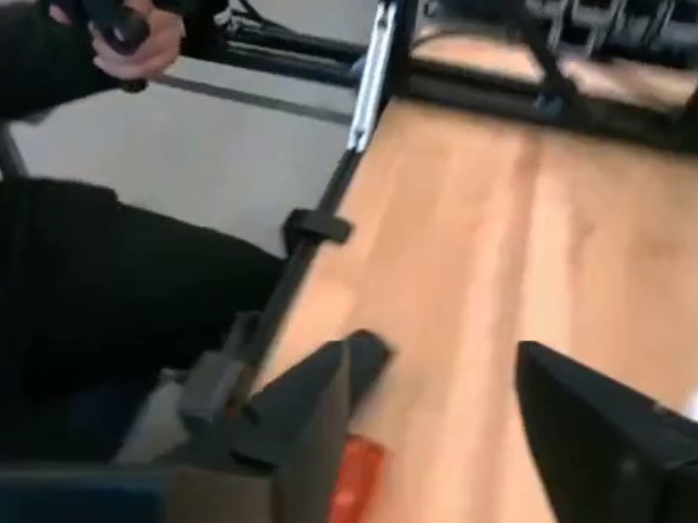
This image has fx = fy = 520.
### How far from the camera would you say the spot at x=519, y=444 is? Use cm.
35.2 cm

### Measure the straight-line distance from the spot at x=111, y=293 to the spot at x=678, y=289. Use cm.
59.5 cm

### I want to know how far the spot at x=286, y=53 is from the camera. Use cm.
66.9 cm

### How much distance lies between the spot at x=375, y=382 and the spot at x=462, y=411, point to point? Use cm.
6.9 cm

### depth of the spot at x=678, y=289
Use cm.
44.1 cm

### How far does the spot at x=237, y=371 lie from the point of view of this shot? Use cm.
33.0 cm

